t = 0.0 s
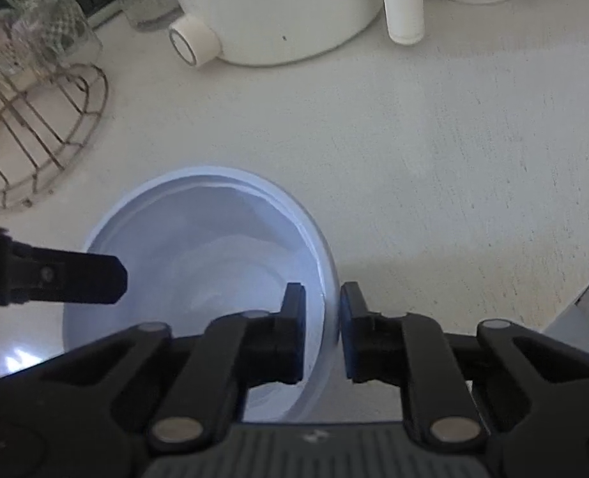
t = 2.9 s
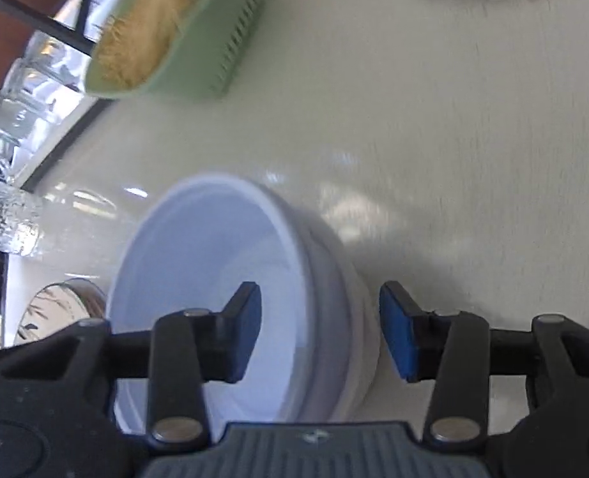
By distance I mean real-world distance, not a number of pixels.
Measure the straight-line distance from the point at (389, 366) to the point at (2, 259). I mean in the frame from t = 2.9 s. around 79.8 cm
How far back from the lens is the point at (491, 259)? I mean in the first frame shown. around 21.9 cm
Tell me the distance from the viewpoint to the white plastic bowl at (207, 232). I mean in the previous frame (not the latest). around 17.9 cm
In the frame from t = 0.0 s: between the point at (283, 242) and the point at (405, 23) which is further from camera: the point at (405, 23)
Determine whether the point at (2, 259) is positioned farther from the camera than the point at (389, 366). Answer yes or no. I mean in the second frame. yes
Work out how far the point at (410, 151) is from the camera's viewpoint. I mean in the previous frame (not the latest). around 26.2 cm
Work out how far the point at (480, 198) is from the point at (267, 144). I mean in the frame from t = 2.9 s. around 13.2 cm
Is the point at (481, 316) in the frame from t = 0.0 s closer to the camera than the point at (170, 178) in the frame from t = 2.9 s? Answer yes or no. yes
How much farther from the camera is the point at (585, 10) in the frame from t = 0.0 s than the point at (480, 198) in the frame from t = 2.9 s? 10.0 cm
